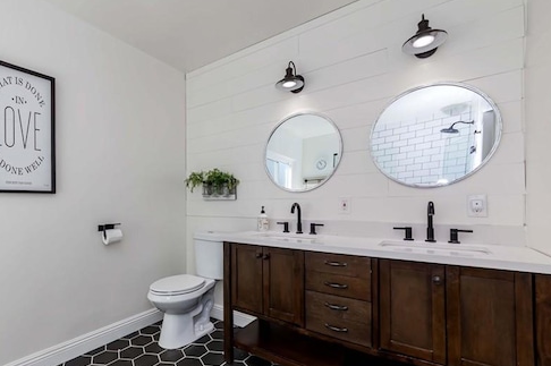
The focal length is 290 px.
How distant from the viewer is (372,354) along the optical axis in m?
1.50

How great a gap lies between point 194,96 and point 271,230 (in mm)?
1604

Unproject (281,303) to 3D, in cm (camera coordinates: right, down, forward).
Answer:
(3, 75, 180)

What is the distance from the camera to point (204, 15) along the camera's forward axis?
2.21 m

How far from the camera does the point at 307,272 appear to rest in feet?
5.61

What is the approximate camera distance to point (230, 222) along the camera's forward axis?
268 centimetres

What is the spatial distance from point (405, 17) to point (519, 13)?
57 centimetres

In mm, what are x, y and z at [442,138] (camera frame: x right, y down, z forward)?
(985, -255, 1888)

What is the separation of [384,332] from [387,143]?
115 cm

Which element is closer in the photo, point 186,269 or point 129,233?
point 129,233

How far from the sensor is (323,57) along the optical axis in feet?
7.51

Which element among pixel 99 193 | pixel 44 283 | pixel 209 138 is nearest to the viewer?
pixel 44 283

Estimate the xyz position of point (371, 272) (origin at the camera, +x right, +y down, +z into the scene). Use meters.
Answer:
(0.47, 0.46, 1.52)

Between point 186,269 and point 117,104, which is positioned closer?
point 117,104

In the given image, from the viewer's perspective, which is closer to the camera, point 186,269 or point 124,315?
point 124,315

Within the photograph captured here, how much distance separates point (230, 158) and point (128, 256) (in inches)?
49.1

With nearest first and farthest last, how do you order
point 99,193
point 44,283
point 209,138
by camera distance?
point 44,283 < point 99,193 < point 209,138

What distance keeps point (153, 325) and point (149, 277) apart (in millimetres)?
448

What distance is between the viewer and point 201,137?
2924 mm

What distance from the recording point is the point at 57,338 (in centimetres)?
186

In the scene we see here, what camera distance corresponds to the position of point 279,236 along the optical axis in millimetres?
2158

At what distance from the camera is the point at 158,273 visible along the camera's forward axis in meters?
2.62

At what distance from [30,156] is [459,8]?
9.17 feet
